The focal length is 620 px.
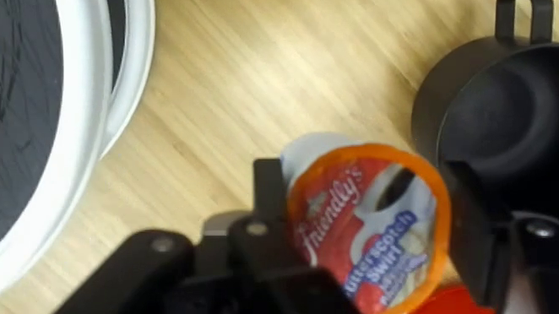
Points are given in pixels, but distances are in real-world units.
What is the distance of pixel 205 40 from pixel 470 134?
21.0cm

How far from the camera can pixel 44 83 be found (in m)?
0.26

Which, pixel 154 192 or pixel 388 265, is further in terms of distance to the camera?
pixel 154 192

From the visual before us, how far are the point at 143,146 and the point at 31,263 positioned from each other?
0.18m

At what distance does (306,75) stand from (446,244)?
0.30 metres

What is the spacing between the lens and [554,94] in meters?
0.45

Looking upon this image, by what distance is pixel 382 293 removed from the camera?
0.17 metres

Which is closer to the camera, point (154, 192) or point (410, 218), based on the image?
point (410, 218)

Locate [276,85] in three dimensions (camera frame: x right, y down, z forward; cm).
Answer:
(-0.2, -5.3, 45.2)

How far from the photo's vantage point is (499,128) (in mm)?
471

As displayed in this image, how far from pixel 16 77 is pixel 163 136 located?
20.1 centimetres

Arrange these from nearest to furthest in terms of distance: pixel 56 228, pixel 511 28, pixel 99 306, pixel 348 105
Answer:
pixel 99 306 → pixel 56 228 → pixel 511 28 → pixel 348 105

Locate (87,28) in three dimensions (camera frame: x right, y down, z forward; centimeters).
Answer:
(-8.0, -5.4, 25.3)

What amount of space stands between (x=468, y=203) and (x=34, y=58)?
0.632 ft

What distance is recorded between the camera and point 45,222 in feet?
0.91

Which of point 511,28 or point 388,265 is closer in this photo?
point 388,265

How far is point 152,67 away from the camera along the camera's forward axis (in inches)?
17.45

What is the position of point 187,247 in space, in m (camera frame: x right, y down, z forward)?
(-0.017, 0.017, 0.118)

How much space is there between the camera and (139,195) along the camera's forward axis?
0.47m

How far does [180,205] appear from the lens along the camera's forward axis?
478 mm

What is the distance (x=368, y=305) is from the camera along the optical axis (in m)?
0.17

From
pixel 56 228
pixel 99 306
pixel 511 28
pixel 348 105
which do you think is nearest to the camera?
pixel 99 306

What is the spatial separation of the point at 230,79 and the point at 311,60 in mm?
60
